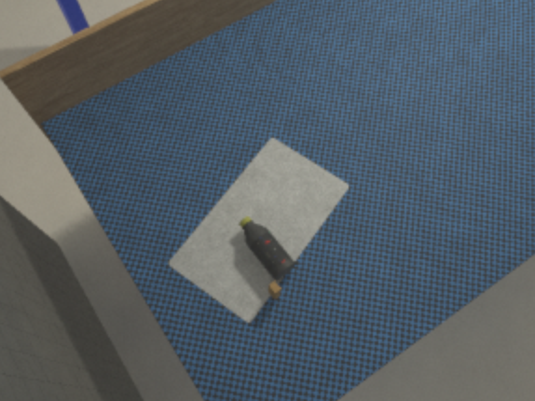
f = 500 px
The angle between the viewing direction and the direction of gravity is 24 deg.
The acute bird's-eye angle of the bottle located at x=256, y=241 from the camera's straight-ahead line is 38 deg.
